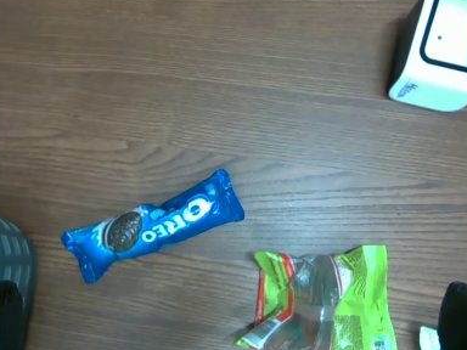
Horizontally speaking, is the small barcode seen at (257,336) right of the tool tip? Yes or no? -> Yes.
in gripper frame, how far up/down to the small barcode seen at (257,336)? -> Down by 25.7 centimeters.
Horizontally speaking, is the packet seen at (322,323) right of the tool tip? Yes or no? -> Yes.
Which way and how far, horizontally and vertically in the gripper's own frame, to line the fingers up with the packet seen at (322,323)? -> Right by 9.5 centimeters, then down by 23.8 centimeters.
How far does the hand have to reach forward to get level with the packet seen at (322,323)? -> Roughly 20.8 centimeters.
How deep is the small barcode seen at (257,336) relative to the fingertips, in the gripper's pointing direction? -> Roughly 20.9 centimeters.
